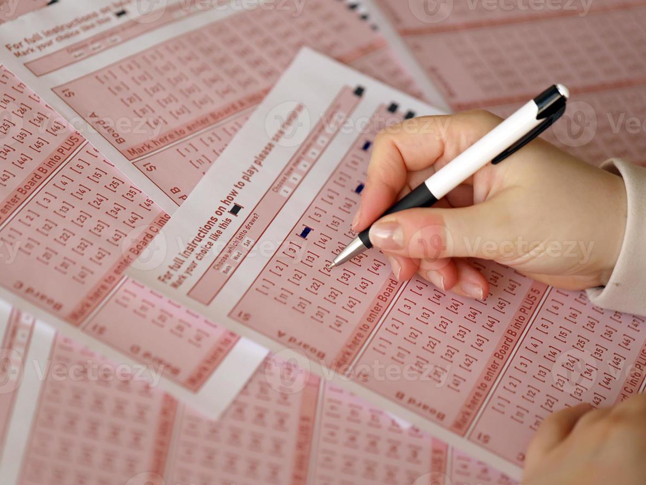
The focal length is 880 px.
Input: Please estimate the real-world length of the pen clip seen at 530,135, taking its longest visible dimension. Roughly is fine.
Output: The maximum extent of the pen clip seen at 530,135 is roughly 4 cm.
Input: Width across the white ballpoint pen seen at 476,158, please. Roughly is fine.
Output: The physical width of the white ballpoint pen seen at 476,158 comes out to 1 cm.
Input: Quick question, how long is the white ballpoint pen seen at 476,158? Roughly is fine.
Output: The span of the white ballpoint pen seen at 476,158 along its longest direction is 13 cm.
